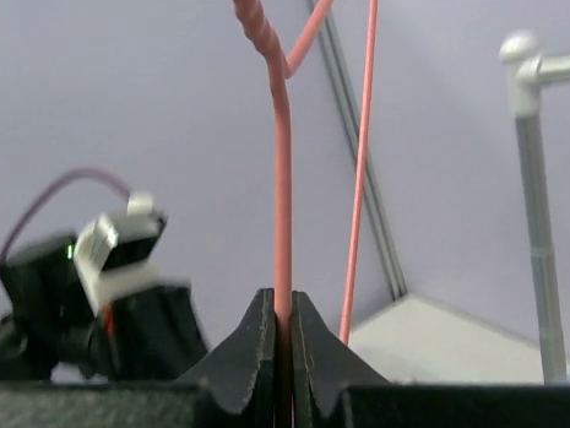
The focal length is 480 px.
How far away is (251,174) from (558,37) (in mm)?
558

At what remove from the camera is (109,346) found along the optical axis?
343 mm

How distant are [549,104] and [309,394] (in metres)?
0.677

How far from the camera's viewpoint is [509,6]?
622 millimetres

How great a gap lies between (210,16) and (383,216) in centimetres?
54.7

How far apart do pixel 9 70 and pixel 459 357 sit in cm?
89.9

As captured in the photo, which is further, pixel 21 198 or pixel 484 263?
pixel 484 263

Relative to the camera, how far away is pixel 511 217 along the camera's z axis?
0.764 meters

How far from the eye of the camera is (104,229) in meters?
0.338

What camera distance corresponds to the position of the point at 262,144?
95.2cm

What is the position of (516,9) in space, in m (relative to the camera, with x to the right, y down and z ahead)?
(0.295, -0.260, 0.615)

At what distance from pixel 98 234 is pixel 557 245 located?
2.138ft

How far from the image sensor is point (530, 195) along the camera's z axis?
43.8 centimetres

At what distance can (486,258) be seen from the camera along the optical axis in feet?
2.798

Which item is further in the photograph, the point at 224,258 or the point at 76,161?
the point at 224,258

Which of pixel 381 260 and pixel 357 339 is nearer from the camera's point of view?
pixel 357 339

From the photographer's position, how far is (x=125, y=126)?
828mm

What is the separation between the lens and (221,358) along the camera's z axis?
90 mm

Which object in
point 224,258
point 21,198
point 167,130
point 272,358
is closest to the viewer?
point 272,358

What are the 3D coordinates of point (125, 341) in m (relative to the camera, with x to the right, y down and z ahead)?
(-0.114, 0.091, 0.339)

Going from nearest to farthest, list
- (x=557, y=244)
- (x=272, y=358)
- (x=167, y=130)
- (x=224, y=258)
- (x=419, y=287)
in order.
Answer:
(x=272, y=358) < (x=557, y=244) < (x=167, y=130) < (x=224, y=258) < (x=419, y=287)

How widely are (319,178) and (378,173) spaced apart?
0.129m

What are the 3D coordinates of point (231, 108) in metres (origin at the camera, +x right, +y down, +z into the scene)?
(-0.101, -0.196, 0.909)
